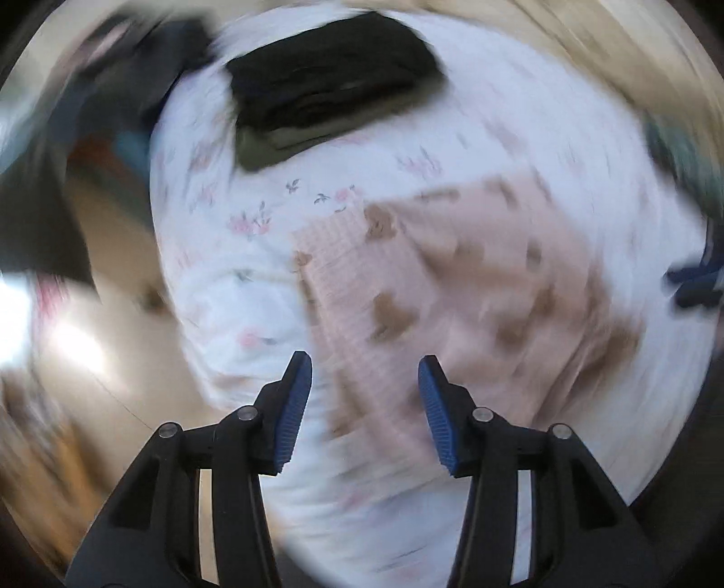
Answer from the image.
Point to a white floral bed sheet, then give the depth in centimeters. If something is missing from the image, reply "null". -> x=235, y=290, 24 centimeters
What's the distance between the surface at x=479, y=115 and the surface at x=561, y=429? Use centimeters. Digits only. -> 42
